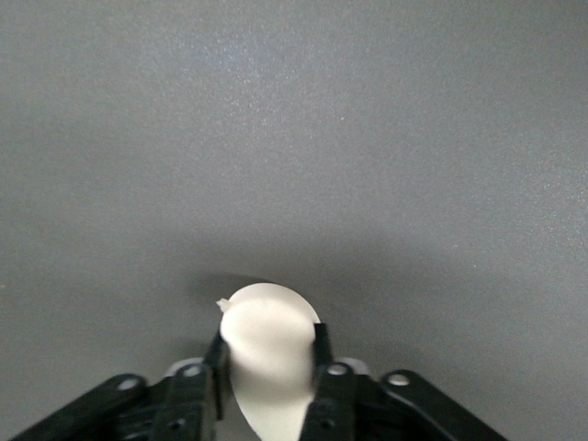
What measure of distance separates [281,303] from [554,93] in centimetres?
15.1

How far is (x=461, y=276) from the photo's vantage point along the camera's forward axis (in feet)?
0.54

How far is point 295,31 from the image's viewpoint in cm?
15.3

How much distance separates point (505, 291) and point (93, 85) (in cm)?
21.0

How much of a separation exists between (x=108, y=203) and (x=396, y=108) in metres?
0.14

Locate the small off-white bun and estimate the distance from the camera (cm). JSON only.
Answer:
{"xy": [268, 335], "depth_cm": 14.3}

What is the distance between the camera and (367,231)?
0.16 meters

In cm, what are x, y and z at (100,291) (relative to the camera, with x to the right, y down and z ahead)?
(-9.3, 3.2, 16.7)

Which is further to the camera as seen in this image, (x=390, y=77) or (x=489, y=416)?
(x=489, y=416)

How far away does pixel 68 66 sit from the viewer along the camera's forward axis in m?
0.15

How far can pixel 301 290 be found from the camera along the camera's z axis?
0.17 m

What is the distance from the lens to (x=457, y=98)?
6.14 inches

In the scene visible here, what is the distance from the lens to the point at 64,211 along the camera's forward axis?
6.40 inches

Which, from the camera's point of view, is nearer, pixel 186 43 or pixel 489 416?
pixel 186 43

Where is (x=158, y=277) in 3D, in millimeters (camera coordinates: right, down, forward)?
(-65, 25, 166)

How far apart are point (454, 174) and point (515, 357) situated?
95mm

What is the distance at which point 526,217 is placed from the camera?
0.533 feet
